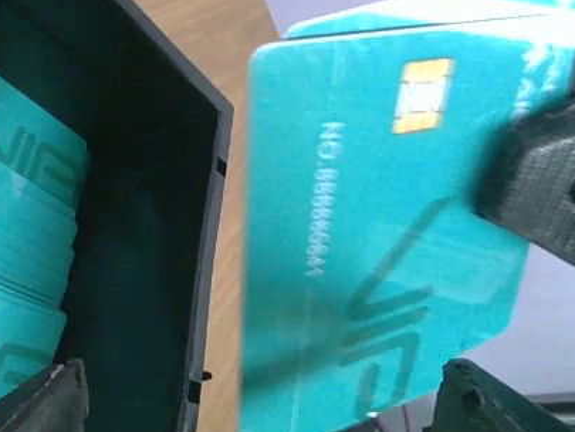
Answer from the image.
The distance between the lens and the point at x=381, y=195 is 8.8 centimeters.
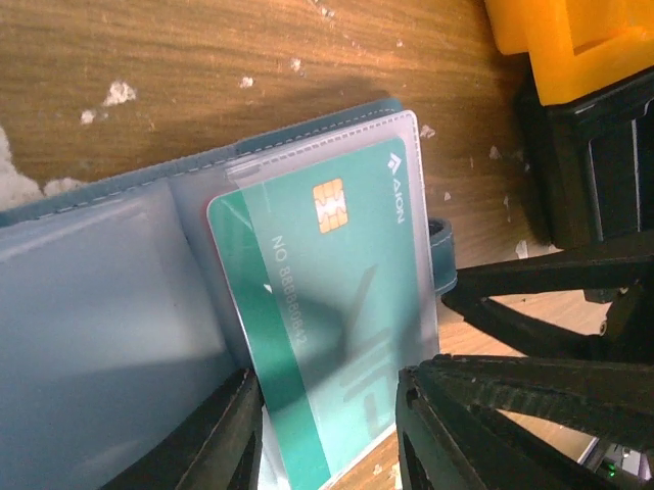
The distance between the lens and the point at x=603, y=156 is 14.6 centimeters.
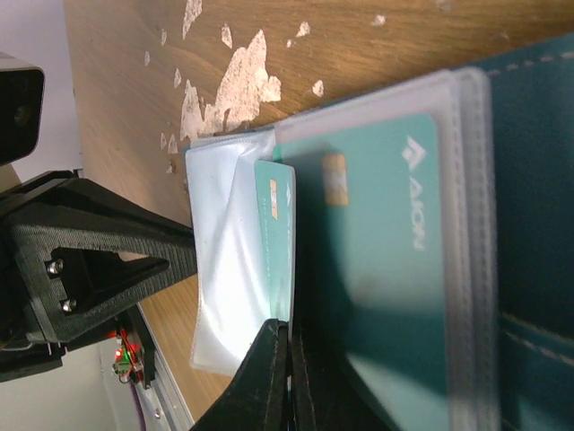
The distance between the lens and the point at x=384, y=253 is 7.7 centimeters.
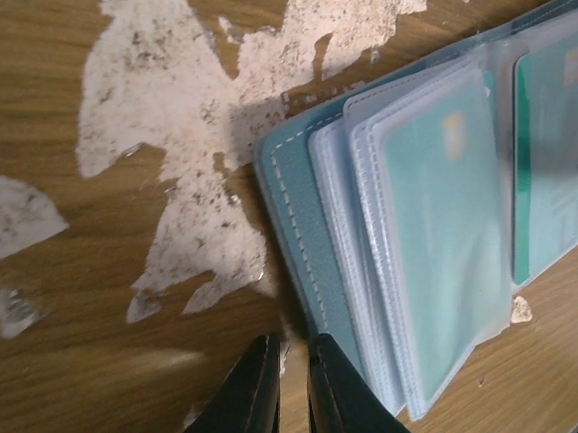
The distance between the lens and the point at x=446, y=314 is 11.4 centimeters.
